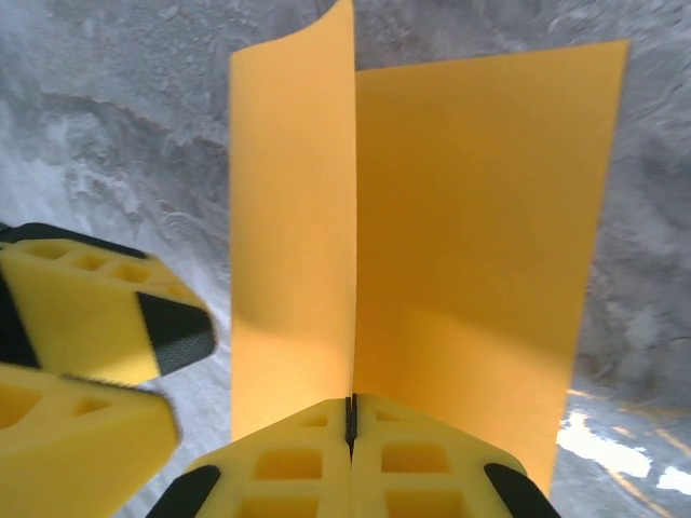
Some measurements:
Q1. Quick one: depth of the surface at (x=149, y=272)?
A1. roughly 13.1 cm

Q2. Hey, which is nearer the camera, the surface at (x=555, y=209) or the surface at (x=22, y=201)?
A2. the surface at (x=555, y=209)

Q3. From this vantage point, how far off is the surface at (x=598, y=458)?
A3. roughly 10.1 cm

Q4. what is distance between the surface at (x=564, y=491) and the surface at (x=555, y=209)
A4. roughly 7.2 cm

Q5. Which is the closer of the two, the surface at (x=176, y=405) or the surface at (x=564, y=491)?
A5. the surface at (x=564, y=491)

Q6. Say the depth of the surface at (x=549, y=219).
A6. roughly 9.9 cm

